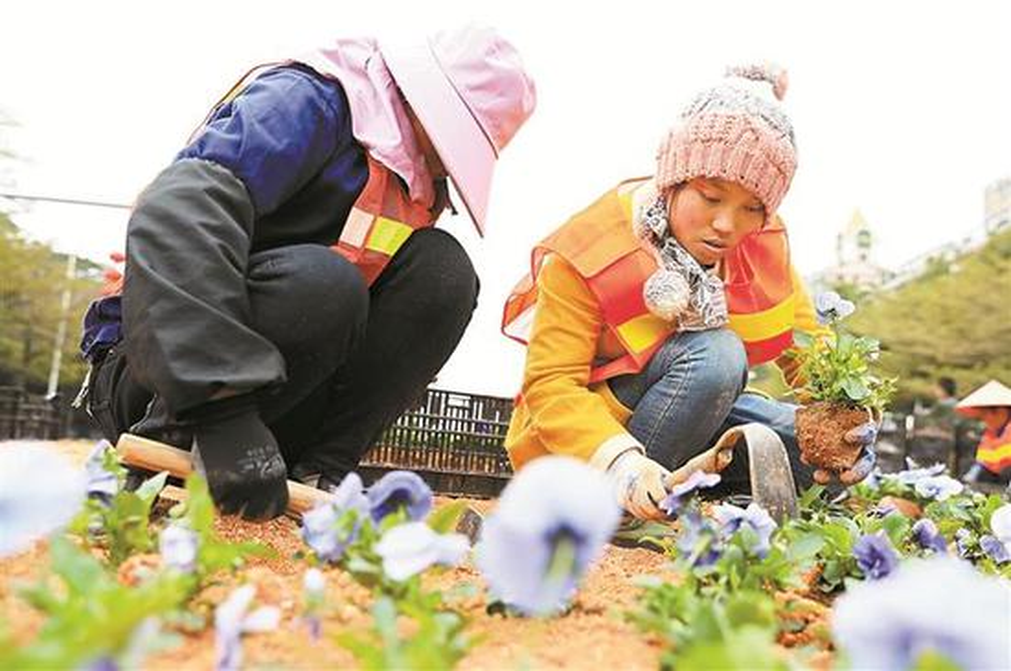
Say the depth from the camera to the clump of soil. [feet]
7.7 feet

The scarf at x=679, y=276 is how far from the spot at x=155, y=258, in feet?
2.9 feet

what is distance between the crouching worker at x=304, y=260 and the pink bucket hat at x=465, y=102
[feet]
1.2 feet

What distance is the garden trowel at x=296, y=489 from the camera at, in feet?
6.6 feet

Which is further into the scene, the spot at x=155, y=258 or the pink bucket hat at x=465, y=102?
The pink bucket hat at x=465, y=102

